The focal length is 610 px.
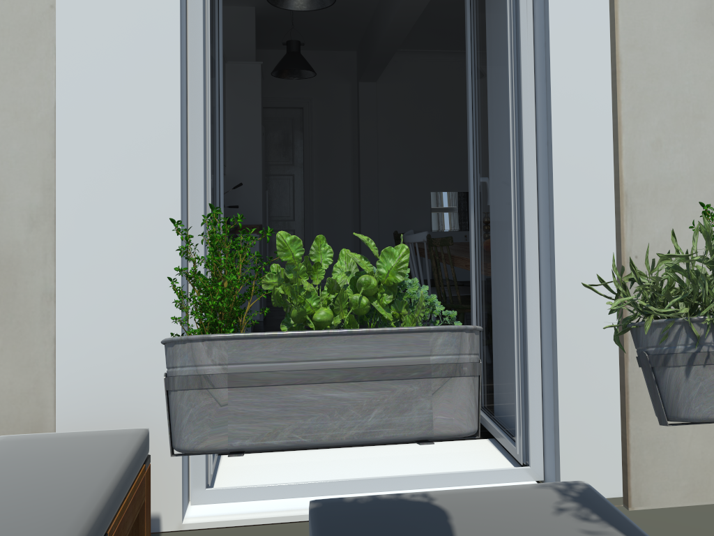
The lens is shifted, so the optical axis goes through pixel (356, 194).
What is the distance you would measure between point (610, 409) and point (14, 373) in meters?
1.85

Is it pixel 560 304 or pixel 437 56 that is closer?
pixel 560 304

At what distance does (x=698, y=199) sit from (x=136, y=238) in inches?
71.0

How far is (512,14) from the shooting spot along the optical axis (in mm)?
2245

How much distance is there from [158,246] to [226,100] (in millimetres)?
3910

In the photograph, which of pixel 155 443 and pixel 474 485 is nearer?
pixel 155 443

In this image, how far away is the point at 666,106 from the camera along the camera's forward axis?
2.01m

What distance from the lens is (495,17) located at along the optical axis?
1270 cm

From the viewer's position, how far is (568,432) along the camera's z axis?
2025mm

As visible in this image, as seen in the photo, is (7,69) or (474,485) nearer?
(7,69)

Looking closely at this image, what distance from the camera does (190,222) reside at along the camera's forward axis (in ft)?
6.60

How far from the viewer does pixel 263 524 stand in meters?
1.89

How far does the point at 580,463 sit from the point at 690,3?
5.13ft

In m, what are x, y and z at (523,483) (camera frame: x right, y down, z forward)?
(0.57, 0.99, 2.11)

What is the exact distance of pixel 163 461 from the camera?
73.3 inches

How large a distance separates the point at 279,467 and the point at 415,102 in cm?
638

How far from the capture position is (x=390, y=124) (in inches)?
319

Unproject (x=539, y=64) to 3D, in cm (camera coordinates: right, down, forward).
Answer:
(64, -46, 215)

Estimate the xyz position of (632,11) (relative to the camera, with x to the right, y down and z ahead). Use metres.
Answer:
(0.90, -0.60, 2.01)

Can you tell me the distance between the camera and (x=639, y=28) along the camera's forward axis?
6.59 ft

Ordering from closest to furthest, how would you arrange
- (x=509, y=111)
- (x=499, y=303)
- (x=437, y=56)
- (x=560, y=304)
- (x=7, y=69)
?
(x=7, y=69) → (x=560, y=304) → (x=509, y=111) → (x=437, y=56) → (x=499, y=303)

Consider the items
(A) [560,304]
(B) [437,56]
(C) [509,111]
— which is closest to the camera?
(A) [560,304]

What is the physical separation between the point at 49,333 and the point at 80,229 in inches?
12.3
